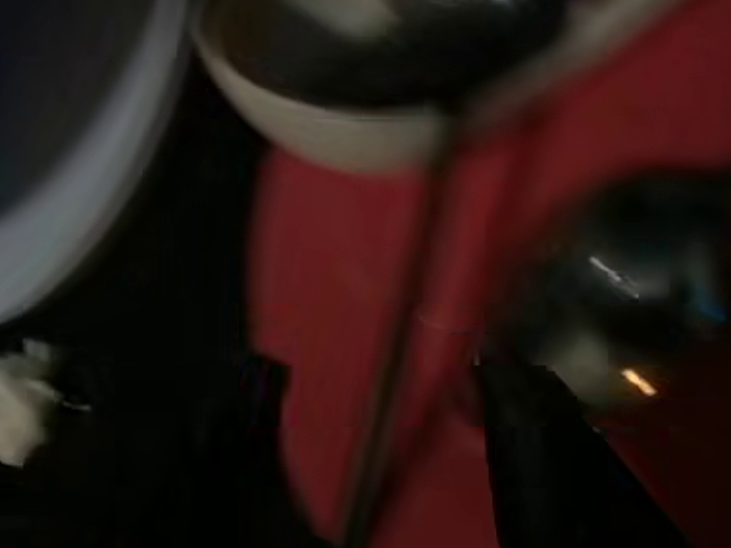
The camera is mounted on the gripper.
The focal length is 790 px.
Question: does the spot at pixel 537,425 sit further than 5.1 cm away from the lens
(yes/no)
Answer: yes

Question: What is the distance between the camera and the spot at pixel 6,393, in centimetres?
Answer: 28.6 cm

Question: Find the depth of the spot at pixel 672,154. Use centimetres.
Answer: 15.8 cm

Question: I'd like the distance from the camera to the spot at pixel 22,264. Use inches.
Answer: 11.8 in

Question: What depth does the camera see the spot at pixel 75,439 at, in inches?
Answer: 10.5 in

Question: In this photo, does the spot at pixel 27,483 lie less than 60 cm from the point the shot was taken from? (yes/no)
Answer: yes

